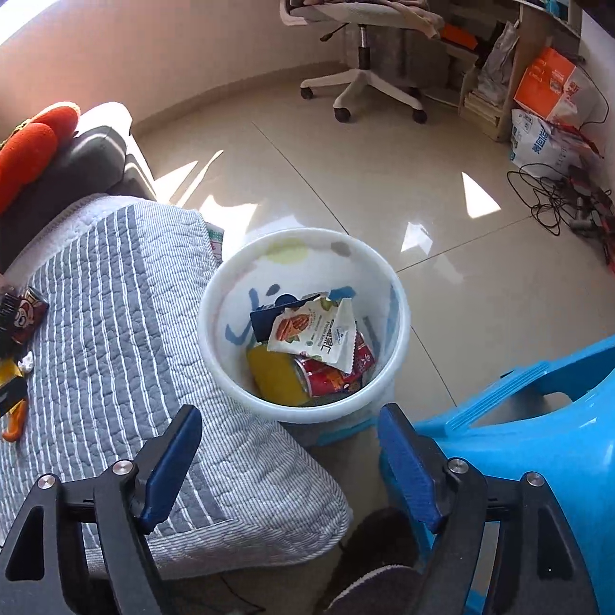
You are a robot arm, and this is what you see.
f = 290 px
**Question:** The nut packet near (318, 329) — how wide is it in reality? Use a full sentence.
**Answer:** The width across the nut packet near (318, 329) works out to 9.0 centimeters.

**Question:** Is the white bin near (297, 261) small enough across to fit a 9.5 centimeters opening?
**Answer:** no

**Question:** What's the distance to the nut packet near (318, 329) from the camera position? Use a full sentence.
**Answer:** The nut packet near (318, 329) sits 31.9 centimeters from the camera.

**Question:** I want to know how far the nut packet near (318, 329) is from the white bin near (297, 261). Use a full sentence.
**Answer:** Between the nut packet near (318, 329) and the white bin near (297, 261), the distance is 7.9 centimeters.

